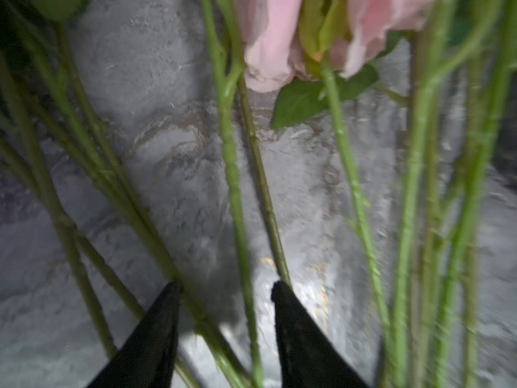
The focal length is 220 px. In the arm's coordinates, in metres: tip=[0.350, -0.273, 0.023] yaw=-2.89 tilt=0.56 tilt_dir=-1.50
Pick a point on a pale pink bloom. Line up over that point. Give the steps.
Pale pink bloom: pixel (267, 19)
Going straight down, the gripper lands at: (223, 293)
Error right in the picture ≈ 0.010 m
Error up in the picture ≈ 0.100 m
Picture right, in the arm's axes = (cos(yaw), sin(yaw)) = (cos(-2.89), sin(-2.89)) = (-0.969, -0.249)
Picture up, in the arm's axes = (-sin(yaw), cos(yaw)) = (0.249, -0.969)
Move = error right × picture right + error up × picture up = 0.010 × (-0.969, -0.249) + 0.100 × (0.249, -0.969) = (0.015, -0.099) m
Goal = tip + move = (0.350, -0.273) + (0.015, -0.099) = (0.365, -0.372) m
Length of the move = √(0.015² + (-0.099)²) = 0.100 m
Lined up before the move (within 0.02 m)? 0.100 ≥ 0.02, so no
